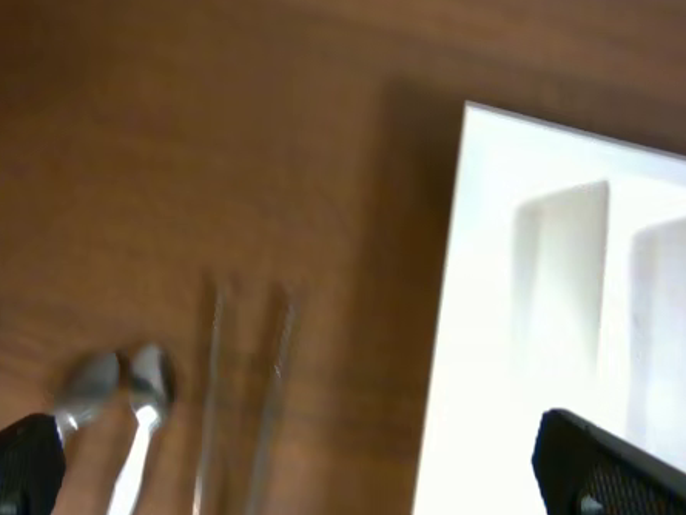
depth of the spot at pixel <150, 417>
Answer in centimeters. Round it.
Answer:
26 centimeters.
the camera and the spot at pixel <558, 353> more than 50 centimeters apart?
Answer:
No.
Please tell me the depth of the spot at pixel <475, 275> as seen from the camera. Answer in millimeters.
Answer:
266 millimeters.
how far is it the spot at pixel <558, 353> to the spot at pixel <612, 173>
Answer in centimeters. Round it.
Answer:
11 centimeters.
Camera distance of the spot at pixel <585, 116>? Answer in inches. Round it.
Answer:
14 inches.
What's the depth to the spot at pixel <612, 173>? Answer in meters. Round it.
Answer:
0.30 meters.
